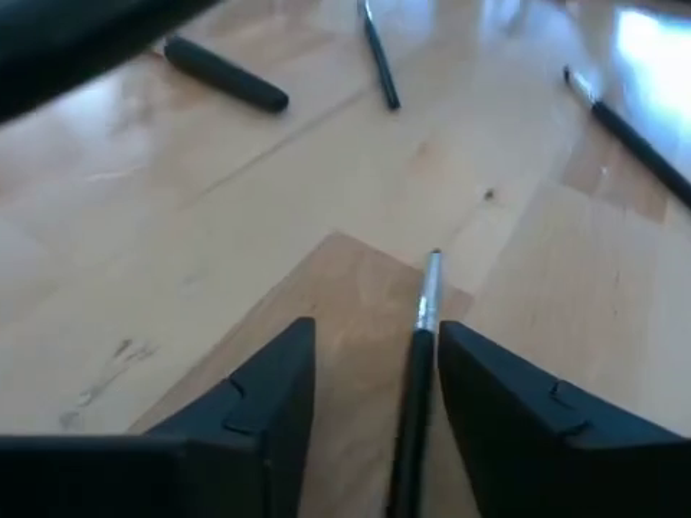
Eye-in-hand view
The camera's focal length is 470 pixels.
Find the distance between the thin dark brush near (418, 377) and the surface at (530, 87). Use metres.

0.160

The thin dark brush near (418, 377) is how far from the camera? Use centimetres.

10.4

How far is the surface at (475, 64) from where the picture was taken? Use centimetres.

21.9

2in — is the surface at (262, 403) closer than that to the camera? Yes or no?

No

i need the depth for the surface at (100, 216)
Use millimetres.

128

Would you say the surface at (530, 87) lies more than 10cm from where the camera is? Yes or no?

Yes

